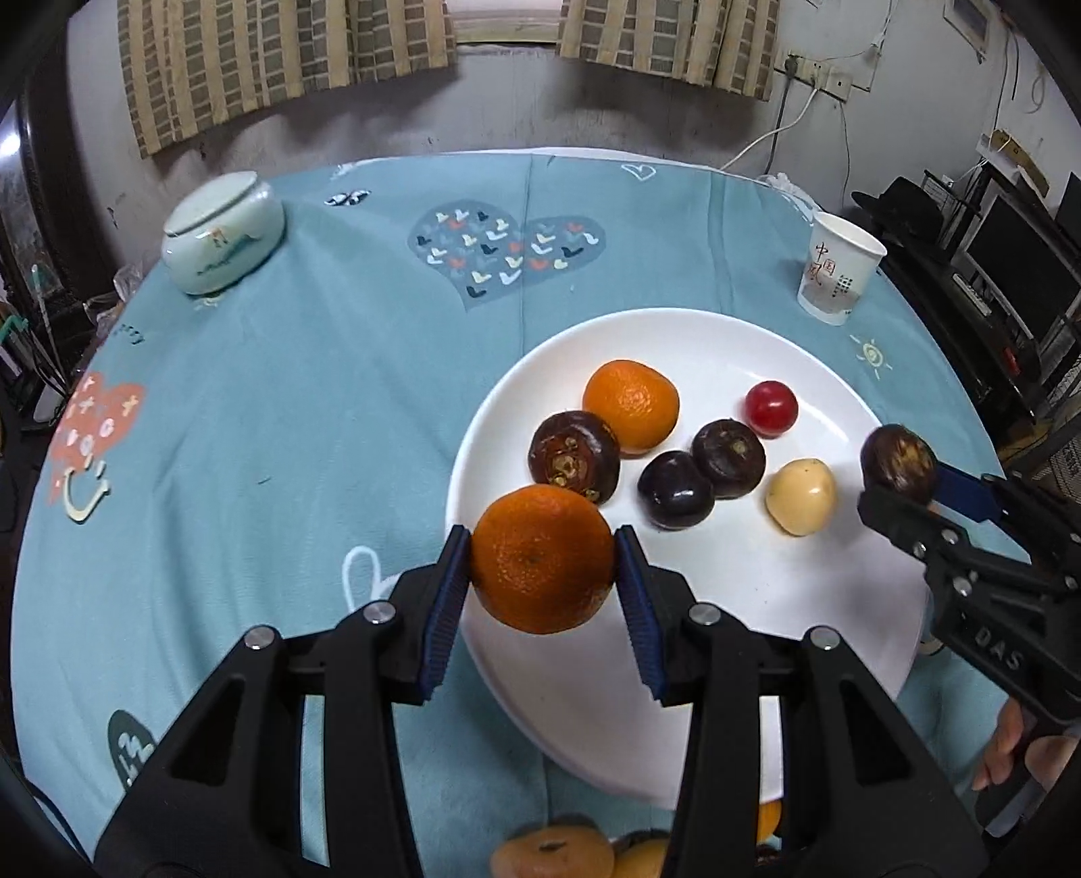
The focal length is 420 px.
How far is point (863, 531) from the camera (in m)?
0.181
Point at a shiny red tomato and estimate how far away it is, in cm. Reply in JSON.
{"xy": [771, 410], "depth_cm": 20.2}
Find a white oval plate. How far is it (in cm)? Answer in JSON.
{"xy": [572, 690], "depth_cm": 13.9}
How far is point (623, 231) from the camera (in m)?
0.339
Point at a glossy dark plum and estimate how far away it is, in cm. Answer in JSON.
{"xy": [673, 492], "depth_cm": 17.2}
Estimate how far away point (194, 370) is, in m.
0.232
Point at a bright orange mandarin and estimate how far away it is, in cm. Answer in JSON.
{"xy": [542, 544], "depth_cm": 10.7}
